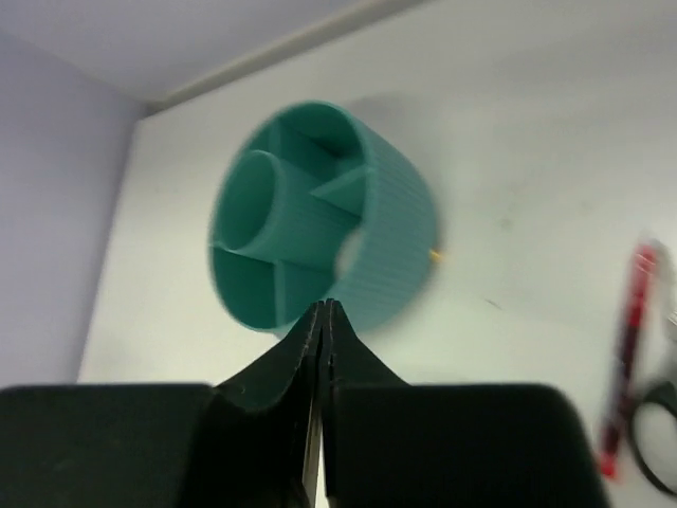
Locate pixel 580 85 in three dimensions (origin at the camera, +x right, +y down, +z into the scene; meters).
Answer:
(0.144, -0.103, 0.248)

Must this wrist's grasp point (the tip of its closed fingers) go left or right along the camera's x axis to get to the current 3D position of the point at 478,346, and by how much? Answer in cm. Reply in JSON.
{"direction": "right", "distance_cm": 9.0}

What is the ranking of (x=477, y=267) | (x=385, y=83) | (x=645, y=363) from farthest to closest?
(x=385, y=83) → (x=477, y=267) → (x=645, y=363)

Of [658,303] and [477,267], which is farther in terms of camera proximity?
[477,267]

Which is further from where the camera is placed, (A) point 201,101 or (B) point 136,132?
(B) point 136,132

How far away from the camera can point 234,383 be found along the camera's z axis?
0.079 metres

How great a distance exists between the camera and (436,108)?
31.5cm

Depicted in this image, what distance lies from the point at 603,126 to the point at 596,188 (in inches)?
1.46

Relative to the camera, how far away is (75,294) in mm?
667

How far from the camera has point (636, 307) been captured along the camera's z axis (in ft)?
0.674

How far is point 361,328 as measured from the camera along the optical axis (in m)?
0.265

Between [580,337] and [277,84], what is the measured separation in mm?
395

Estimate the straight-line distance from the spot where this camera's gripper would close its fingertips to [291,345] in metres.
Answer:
0.047

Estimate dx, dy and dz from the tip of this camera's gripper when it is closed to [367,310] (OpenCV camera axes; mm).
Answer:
(21, 12, 95)

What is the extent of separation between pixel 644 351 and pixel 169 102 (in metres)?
0.718

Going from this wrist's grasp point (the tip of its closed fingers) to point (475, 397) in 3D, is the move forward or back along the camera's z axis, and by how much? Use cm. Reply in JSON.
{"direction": "back", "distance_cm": 11.5}

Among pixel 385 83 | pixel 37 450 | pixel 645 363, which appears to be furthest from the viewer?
pixel 385 83

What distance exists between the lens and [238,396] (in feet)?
0.221

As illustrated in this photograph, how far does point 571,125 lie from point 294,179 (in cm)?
16.8

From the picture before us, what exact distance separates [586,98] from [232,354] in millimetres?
359

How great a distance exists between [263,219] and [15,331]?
554 mm

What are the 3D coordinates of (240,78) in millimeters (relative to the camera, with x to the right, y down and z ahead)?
(-130, -231, 540)

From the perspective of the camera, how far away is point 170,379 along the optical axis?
1.574 ft

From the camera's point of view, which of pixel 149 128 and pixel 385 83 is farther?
pixel 149 128

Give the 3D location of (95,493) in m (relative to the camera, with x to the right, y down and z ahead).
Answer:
(-0.017, 0.017, 0.029)

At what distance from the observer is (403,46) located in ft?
1.156

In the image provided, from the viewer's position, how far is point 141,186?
0.666 m
